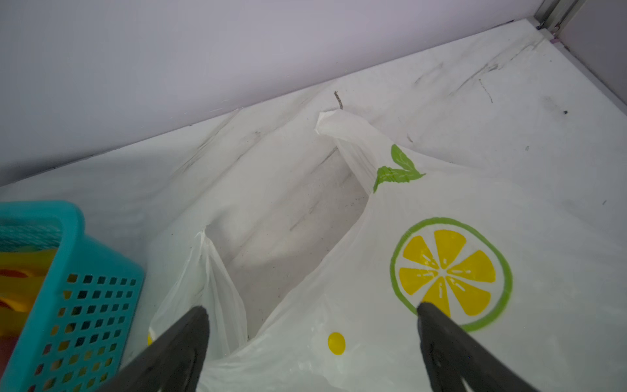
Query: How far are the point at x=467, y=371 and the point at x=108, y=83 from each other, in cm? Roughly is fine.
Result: About 40 cm, straight-line.
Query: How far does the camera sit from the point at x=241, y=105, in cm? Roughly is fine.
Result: Maybe 34 cm.
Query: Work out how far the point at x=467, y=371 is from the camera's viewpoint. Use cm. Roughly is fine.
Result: 7 cm or so.
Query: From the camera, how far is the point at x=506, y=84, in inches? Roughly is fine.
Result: Its depth is about 10 in.
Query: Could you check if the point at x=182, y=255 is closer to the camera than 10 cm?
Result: No
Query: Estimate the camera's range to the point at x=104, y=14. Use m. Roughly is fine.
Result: I'd say 0.22 m.
